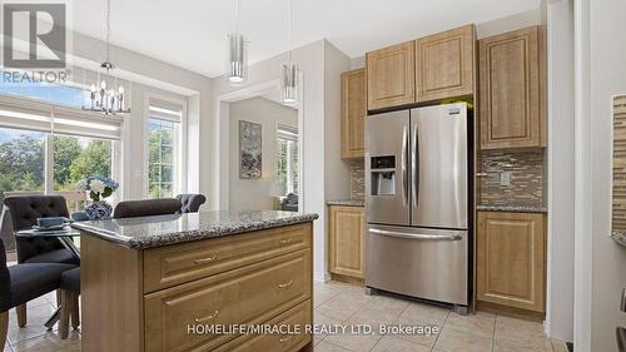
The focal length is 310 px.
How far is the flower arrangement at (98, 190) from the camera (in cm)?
247.5
